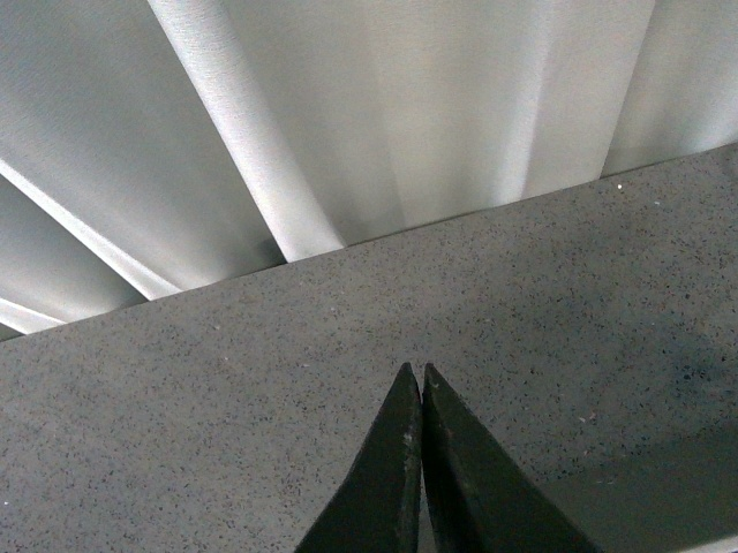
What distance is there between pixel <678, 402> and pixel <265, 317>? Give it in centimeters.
30.0 cm
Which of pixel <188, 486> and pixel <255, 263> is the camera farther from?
pixel <255, 263>
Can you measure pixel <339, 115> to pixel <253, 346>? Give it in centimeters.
18.8 cm
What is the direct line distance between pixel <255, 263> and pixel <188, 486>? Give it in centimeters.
19.4 cm
